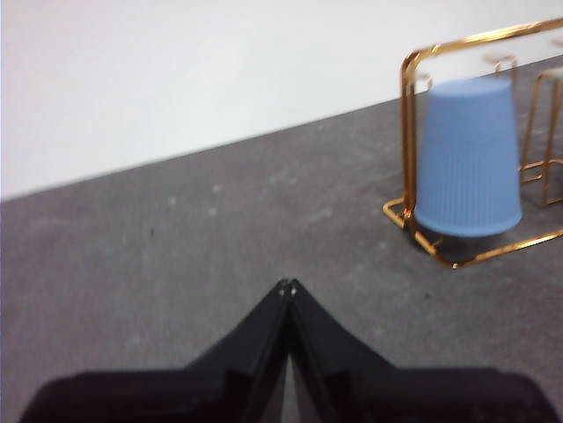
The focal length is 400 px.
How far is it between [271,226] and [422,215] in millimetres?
173

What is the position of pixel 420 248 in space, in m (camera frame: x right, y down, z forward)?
(0.121, 0.034, 0.366)

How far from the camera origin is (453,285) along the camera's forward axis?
1.042 feet

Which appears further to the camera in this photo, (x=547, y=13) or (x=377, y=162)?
(x=547, y=13)

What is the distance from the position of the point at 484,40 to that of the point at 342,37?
1.425 ft

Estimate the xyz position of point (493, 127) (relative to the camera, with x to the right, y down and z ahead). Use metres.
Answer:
(0.141, -0.058, 0.275)

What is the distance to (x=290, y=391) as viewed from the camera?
0.855ft

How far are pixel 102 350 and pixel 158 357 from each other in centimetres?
5.2

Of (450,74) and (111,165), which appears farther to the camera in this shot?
(450,74)

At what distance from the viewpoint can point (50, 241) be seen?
1.613 ft

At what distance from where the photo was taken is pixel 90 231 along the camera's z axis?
50.2cm

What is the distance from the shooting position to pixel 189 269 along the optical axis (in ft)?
1.30

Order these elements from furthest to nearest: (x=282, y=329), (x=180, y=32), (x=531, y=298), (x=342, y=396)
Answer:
(x=180, y=32) > (x=531, y=298) > (x=282, y=329) > (x=342, y=396)

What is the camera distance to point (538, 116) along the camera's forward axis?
59.6cm

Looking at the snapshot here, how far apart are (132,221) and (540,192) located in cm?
46.7

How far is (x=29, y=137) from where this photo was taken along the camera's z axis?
0.64 m

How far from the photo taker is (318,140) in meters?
0.66

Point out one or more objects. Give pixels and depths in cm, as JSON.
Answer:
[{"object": "rack", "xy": [407, 133], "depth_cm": 34.5}]
